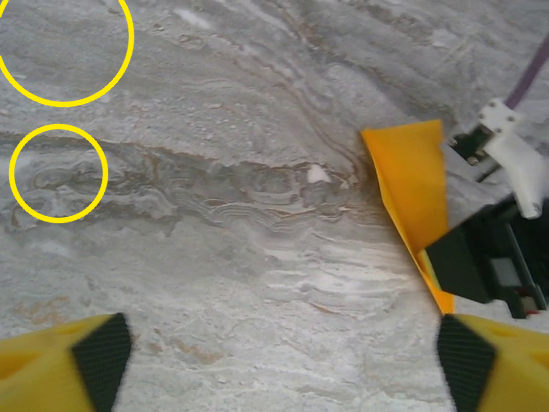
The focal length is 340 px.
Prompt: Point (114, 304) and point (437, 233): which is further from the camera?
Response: point (437, 233)

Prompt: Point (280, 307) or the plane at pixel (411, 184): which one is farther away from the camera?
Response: the plane at pixel (411, 184)

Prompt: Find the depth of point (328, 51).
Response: 34.8 centimetres

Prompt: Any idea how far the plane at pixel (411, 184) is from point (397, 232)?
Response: 4.8 centimetres

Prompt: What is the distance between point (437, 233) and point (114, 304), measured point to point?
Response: 27.2 centimetres

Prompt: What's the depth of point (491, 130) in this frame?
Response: 22.6 centimetres

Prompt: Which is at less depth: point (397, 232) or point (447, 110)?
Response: point (397, 232)

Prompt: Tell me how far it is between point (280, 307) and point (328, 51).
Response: 26.1 centimetres

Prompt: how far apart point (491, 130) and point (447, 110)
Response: 17.6 centimetres

